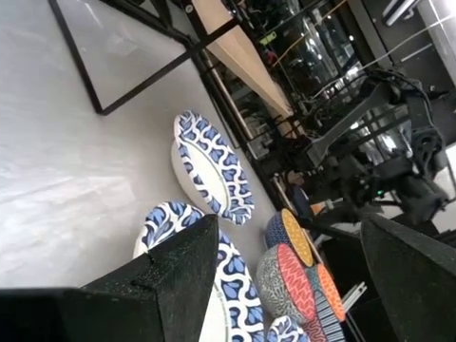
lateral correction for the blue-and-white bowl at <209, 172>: Left.
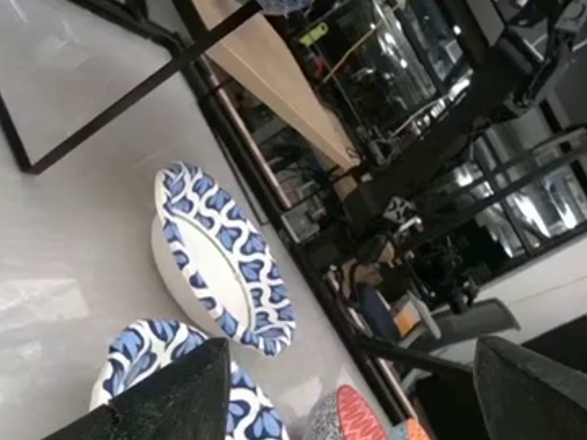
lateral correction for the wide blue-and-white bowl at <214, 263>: Left.
